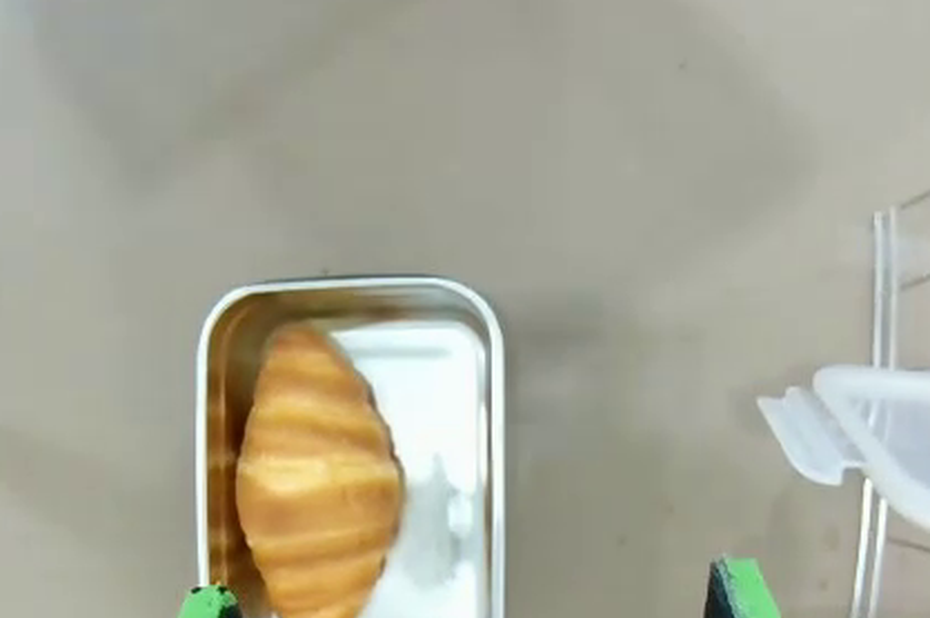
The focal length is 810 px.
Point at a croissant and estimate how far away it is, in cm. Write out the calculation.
Pixel: (319, 472)
Endpoints: (236, 491), (401, 491)
Size in the image = 401 − 236 = 165 px
Physical size ≈ 7.1 cm
Depth = focal length × physical size ÷ size in the image = 810 × 7.1 ÷ 165 = 34.9 cm
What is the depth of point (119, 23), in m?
0.392
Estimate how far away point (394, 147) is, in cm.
37.1
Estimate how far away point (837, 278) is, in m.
0.346
